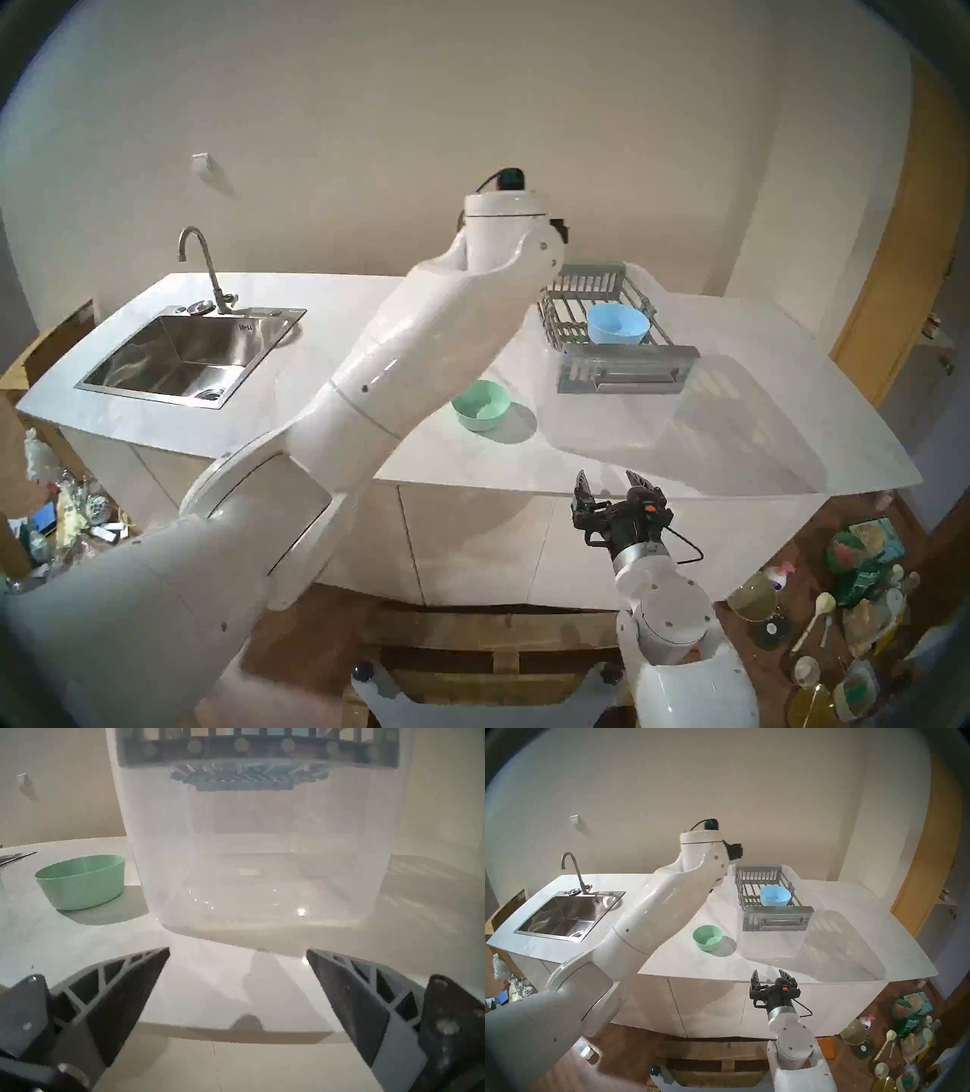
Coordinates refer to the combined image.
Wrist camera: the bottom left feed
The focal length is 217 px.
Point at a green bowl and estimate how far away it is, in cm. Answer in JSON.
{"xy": [82, 881], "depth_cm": 22.8}
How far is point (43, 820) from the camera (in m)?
1.133
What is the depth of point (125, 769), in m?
0.147
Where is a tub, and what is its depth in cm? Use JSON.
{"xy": [262, 857], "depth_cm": 18.0}
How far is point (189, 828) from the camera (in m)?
0.168
